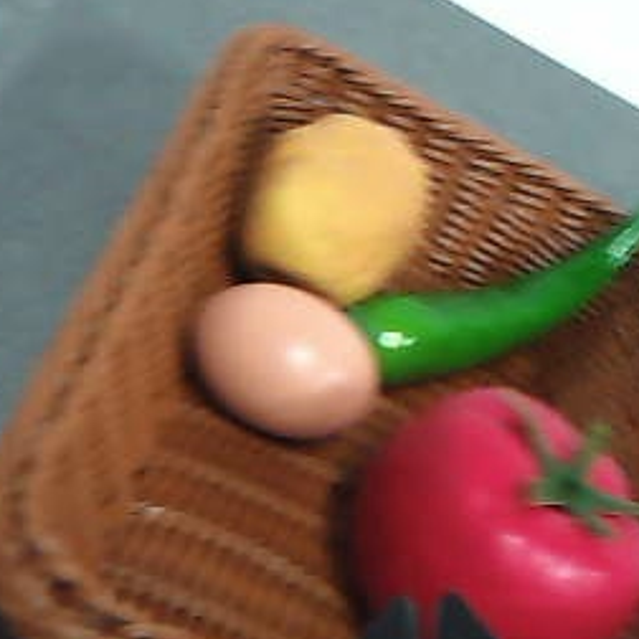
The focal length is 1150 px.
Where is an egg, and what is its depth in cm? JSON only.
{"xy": [285, 361], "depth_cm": 33.8}
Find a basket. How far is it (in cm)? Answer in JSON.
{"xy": [105, 503], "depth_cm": 30.1}
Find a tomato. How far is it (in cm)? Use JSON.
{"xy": [505, 533], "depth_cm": 28.8}
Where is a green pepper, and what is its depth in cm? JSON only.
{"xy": [490, 308], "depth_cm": 42.0}
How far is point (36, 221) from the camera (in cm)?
38.8
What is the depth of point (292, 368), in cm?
33.8
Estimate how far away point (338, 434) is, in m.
0.378
